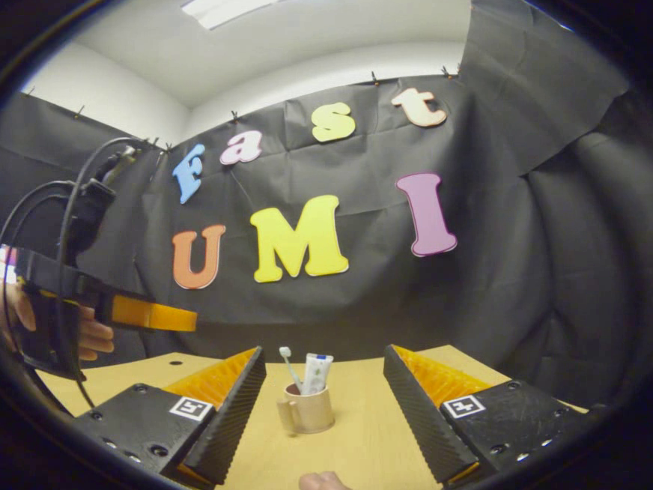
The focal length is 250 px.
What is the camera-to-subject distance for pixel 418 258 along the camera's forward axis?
2.245ft

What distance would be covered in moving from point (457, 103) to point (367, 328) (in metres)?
1.065

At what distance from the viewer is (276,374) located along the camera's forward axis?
632mm

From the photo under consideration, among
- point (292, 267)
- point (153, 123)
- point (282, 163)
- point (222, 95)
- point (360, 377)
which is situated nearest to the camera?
point (360, 377)

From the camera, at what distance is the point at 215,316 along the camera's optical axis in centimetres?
83.5

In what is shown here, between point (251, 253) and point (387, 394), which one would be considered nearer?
point (387, 394)

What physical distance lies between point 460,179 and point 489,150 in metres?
0.210

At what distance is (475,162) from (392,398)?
85.2cm

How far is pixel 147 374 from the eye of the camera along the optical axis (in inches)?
19.88

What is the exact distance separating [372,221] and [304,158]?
0.441 m

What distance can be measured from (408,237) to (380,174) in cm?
28.6

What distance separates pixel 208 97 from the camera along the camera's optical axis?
1914 millimetres

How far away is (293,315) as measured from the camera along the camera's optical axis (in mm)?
766

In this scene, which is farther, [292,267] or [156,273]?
[156,273]

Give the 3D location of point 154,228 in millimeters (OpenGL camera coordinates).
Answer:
(-939, 102, -1065)

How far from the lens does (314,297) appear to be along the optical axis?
763 millimetres

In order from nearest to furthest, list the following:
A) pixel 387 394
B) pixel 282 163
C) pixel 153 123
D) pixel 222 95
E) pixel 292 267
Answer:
pixel 387 394, pixel 292 267, pixel 282 163, pixel 153 123, pixel 222 95

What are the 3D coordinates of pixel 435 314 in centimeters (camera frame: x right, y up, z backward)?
(33.7, -24.4, -66.1)

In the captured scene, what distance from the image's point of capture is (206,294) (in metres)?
0.875

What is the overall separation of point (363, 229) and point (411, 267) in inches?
8.24

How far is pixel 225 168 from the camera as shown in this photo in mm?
1054

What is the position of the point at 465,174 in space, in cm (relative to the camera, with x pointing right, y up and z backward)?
(47.6, 27.3, -68.9)
